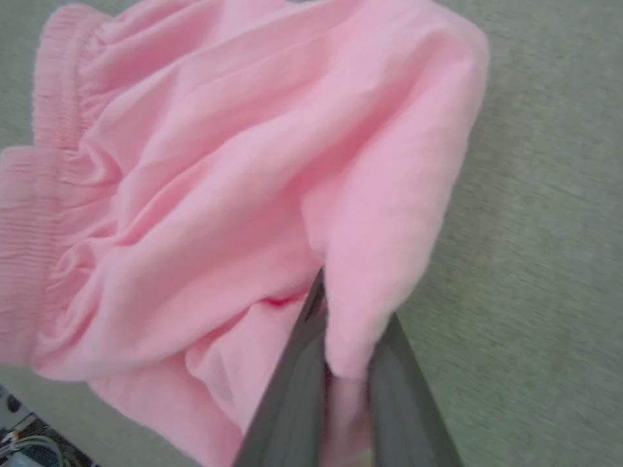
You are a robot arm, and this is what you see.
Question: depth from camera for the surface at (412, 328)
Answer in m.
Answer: Looks like 0.122 m.

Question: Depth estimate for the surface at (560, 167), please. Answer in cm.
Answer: The depth is 11.7 cm.

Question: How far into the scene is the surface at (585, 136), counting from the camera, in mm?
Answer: Estimated at 117 mm.

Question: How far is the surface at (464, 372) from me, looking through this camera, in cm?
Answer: It's roughly 11.6 cm from the lens.

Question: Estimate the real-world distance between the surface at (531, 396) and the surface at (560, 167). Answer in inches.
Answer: My estimate is 3.6 in.

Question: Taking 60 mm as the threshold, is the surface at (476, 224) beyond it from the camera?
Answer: Yes.

